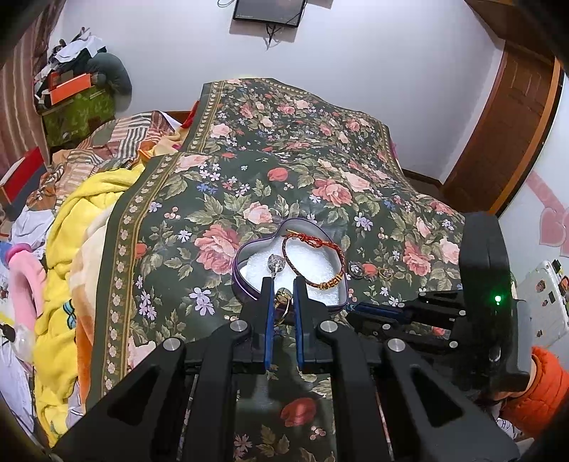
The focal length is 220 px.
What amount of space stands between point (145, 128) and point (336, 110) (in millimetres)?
790

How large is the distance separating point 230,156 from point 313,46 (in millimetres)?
1328

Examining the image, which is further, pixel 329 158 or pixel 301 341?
pixel 329 158

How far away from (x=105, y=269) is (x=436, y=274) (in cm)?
42.3

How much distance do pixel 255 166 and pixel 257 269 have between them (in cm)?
17.0

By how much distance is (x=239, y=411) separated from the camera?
0.113 m

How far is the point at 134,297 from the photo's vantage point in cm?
16.8

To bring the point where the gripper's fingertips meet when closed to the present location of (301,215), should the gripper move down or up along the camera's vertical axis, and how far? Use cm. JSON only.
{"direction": "up", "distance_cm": 5.1}

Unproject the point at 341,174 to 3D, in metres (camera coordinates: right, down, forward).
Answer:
(0.089, -0.088, 0.338)

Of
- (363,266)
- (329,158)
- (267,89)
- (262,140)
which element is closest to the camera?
(363,266)

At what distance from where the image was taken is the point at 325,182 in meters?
0.299

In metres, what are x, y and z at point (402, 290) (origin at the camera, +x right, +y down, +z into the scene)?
(0.144, 0.075, 0.234)

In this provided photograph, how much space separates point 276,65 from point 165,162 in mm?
1281

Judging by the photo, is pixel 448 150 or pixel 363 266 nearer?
pixel 363 266

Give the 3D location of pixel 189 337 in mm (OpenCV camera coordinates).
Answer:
(-77, 87, 146)

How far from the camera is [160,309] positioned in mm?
158

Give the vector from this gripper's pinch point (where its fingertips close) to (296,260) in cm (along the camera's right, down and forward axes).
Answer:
(1.0, -0.6, 6.9)

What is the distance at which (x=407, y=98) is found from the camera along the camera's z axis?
1.332m

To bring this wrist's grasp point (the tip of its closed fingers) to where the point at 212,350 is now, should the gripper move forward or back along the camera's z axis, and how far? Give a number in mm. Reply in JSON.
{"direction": "back", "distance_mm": 67}

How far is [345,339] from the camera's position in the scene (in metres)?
0.069

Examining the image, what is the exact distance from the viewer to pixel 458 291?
155 millimetres

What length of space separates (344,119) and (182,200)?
695 mm

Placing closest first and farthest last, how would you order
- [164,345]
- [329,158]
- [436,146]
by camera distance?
[164,345]
[329,158]
[436,146]

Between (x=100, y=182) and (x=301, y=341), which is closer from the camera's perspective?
(x=301, y=341)

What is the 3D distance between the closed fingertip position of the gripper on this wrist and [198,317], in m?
0.081

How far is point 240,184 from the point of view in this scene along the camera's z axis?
278 millimetres

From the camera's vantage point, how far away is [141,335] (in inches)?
5.89
